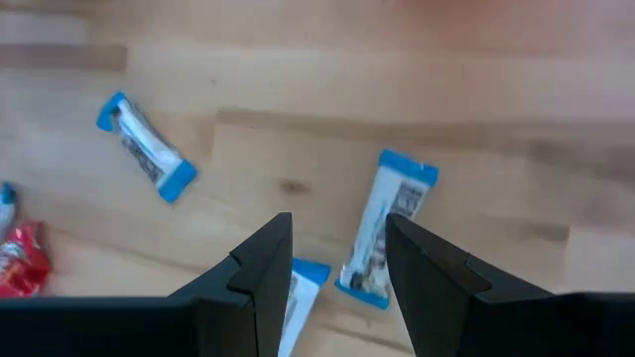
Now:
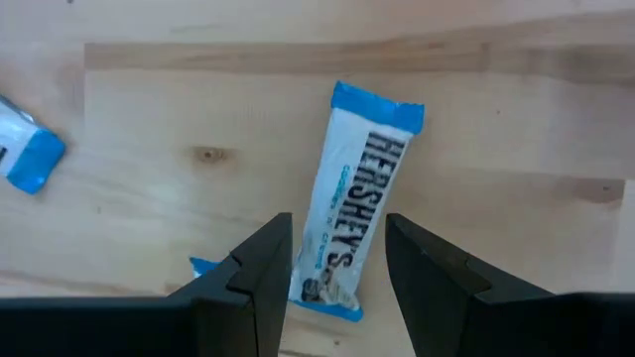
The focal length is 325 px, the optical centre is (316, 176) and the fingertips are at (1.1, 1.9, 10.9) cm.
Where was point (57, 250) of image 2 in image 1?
[179, 242]
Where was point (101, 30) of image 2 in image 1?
[230, 101]
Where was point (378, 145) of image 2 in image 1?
[406, 191]
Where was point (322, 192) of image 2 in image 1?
[369, 217]
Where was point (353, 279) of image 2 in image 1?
[384, 276]
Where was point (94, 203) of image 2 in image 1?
[209, 212]
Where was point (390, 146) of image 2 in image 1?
[414, 192]
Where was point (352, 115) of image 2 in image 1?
[392, 170]
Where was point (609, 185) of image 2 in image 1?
[558, 230]
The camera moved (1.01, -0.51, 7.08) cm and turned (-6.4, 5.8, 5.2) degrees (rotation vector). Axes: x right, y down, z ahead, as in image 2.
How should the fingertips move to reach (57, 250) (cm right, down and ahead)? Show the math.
Match in image 1: (179, 242)
Lens distortion: small
Corrected for the turn = (179, 242) rotated by (6.4, -5.8, -5.2) degrees = (147, 221)
Disparity in x = 147 - 57 = 90 px
Pixels from centre = 147 - 316 = -169 px
Depth = (focal length * move right - pixels from centre * move ahead) / disparity = (325 * 1.01 - (-169) * 7.08) / 90 = (328.25 - (-1196.52)) / 90 = 1524.77 / 90 = 16.9 cm
Right of the camera: about -13.7 cm
Down from the camera: about 3.9 cm
From the fingertips = (right, down, depth) - fingertips = (-13.7, 3.9, 16.9) - (1.1, 1.9, 10.9) = (-14.8, 2.0, 6.0) cm
Is that point where the fingertips would close? no
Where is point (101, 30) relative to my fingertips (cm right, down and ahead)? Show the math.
Match in image 1: (230, 101)
Lens distortion: small
Corrected for the turn = (230, 101) rotated by (6.4, -5.8, -5.2) degrees = (182, 69)
Disparity in x = 182 - 101 = 81 px
Pixels from centre = 182 - 316 = -134 px
Depth = (focal length * move right - pixels from centre * move ahead) / disparity = (325 * 1.01 - (-134) * 7.08) / 81 = (328.25 - (-948.72)) / 81 = 1276.97 / 81 = 15.8 cm
Right of the camera: about -10.6 cm
Down from the camera: about -7.2 cm
From the fingertips = (right, down, depth) - fingertips = (-10.6, -7.2, 15.8) - (1.1, 1.9, 10.9) = (-11.7, -9.1, 4.9) cm
Is that point where the fingertips would close? no
